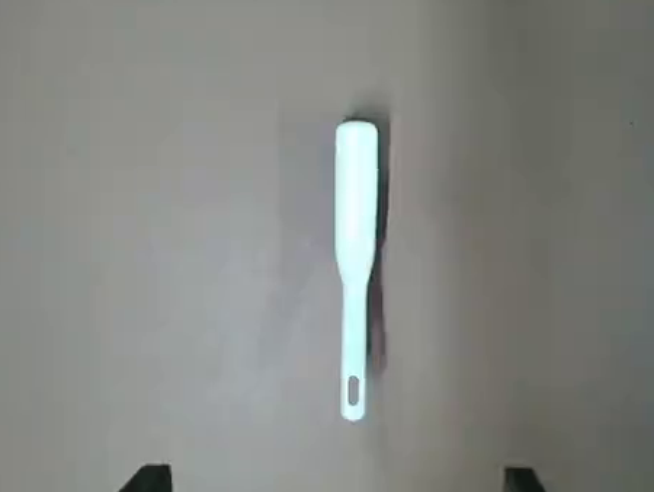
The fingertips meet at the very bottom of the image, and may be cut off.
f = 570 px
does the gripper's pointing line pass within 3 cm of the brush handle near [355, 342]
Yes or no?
no

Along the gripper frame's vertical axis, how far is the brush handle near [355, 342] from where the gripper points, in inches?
down by 2 in

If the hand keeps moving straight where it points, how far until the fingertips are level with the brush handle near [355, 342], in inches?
15 in

